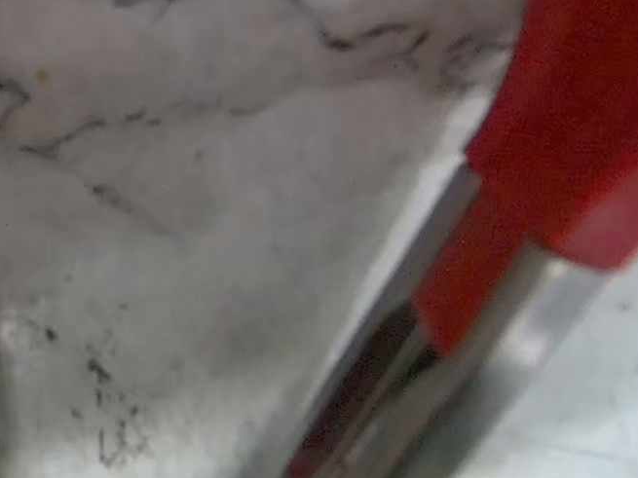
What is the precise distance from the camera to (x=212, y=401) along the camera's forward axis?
8.7 cm

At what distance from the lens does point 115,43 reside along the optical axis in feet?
0.202

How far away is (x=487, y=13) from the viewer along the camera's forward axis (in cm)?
7.4

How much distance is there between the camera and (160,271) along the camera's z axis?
75 mm

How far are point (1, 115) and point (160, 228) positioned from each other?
21mm

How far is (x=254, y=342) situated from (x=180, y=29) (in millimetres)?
38

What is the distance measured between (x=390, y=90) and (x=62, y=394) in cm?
5.2

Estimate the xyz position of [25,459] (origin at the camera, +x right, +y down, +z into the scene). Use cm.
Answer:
(-3.9, 2.8, 8.2)

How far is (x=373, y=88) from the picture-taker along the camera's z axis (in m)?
0.073

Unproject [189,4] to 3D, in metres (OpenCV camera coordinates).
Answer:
(-0.013, -0.022, 0.062)

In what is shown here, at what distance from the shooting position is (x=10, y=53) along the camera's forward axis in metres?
0.058

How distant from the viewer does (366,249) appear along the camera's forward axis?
0.271ft

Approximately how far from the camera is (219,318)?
0.081 meters

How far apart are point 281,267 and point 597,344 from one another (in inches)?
1.76

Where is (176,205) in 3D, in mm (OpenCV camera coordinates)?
(-16, -3, 72)

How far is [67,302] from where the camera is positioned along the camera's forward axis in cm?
7.3
